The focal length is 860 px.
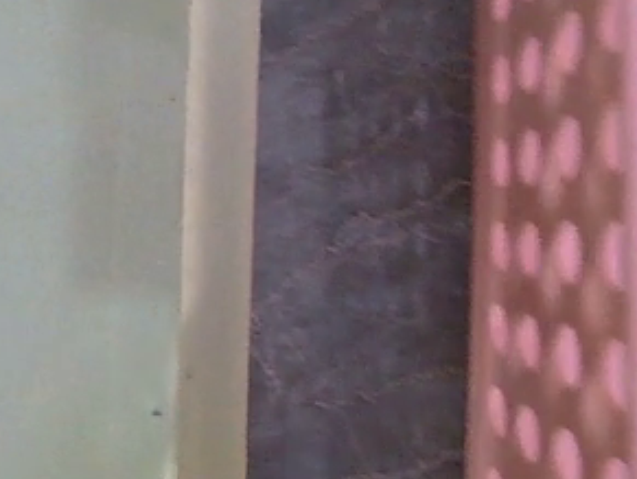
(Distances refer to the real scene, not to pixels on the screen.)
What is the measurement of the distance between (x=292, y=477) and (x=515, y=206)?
0.07 metres

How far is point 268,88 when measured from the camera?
17.2 centimetres

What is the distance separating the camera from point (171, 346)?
166 mm

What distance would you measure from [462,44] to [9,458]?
123 mm

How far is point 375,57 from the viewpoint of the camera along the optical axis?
0.576 feet

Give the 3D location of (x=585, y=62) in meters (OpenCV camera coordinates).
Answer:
(0.034, -0.023, 0.116)

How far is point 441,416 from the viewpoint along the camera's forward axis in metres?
0.18

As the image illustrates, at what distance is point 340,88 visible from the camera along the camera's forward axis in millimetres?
174

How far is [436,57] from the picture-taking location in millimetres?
178

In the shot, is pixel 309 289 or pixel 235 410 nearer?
pixel 235 410

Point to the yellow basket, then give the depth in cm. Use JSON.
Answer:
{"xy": [222, 160], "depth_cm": 7.0}

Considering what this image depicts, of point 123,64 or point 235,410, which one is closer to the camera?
point 235,410

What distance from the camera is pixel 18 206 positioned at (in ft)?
0.53

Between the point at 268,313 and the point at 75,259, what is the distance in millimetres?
40

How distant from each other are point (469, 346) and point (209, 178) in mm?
117

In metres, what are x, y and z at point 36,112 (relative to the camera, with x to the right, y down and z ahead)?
(-0.055, -0.025, 0.161)

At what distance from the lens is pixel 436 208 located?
7.03 inches
